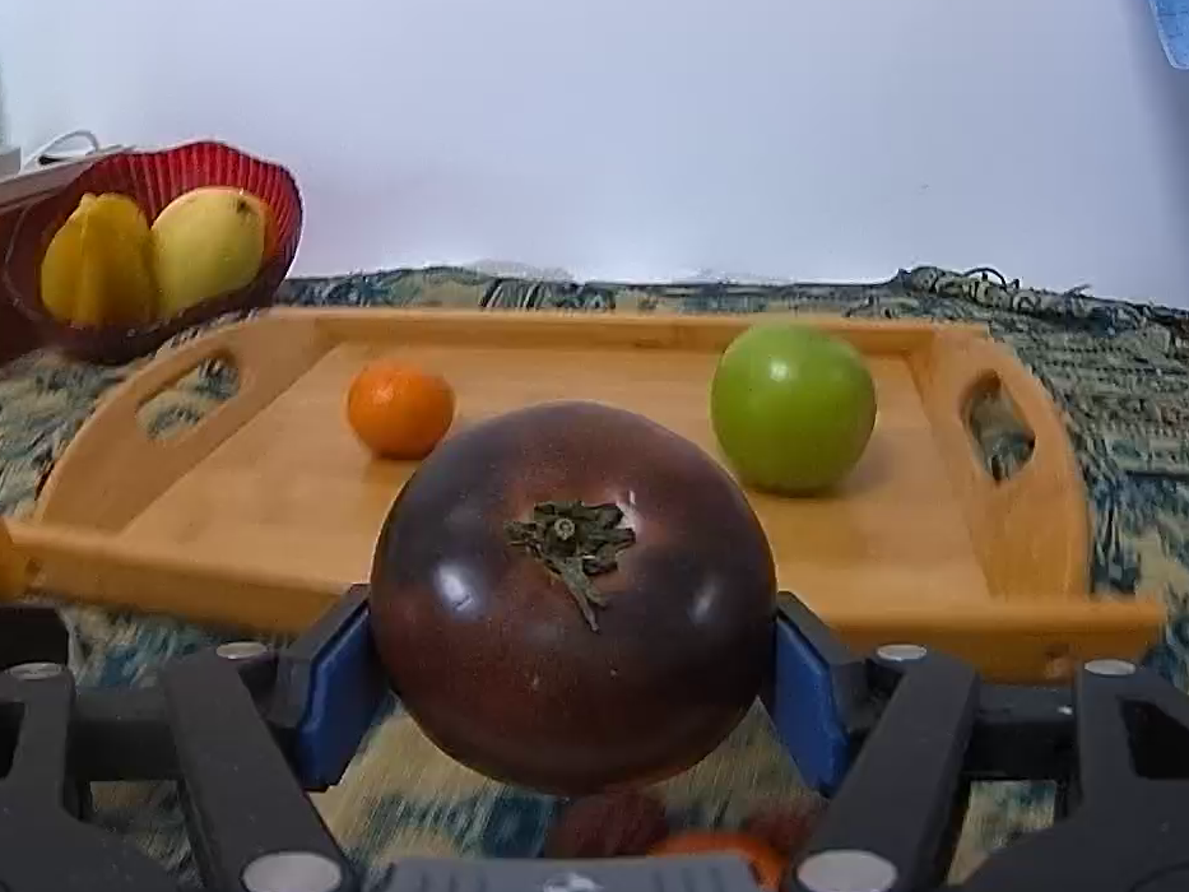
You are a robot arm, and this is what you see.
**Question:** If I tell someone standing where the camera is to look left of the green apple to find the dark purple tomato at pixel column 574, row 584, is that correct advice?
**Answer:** yes

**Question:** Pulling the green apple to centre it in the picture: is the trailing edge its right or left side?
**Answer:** right

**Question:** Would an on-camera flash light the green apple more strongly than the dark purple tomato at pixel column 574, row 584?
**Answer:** no

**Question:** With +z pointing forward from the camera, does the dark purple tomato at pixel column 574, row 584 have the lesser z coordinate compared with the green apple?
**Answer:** yes

